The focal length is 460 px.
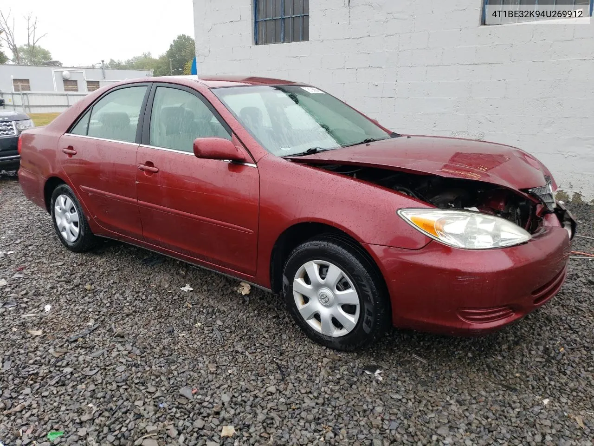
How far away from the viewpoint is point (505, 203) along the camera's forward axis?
2764mm

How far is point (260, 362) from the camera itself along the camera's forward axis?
2.66 meters

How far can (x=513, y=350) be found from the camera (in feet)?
8.86

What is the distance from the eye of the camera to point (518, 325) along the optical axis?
9.70 feet

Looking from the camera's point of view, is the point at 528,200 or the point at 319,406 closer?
the point at 319,406

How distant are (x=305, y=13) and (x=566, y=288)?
5.49 metres

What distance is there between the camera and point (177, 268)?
3.99 metres

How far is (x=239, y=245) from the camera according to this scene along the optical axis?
116 inches

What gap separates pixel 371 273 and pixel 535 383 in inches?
41.4

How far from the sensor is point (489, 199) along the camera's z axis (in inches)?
109

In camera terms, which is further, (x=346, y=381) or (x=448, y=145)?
(x=448, y=145)

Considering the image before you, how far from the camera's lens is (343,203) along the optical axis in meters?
2.50

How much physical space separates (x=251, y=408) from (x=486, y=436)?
1112 mm

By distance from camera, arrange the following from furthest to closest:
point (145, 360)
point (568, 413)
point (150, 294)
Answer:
1. point (150, 294)
2. point (145, 360)
3. point (568, 413)

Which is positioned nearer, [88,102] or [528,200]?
[528,200]

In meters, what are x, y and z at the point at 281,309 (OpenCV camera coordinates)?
(-0.11, 0.62, 3.28)

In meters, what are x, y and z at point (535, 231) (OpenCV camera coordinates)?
(1.38, 0.05, 2.63)

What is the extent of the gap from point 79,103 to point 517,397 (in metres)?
4.11

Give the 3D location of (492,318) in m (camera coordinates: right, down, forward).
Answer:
(0.99, 0.48, 2.30)

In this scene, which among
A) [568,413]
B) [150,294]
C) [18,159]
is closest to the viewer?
[568,413]

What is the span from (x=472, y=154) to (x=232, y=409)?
2.06 meters

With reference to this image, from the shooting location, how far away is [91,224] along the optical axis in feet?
13.2

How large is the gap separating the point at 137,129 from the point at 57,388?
1955 mm
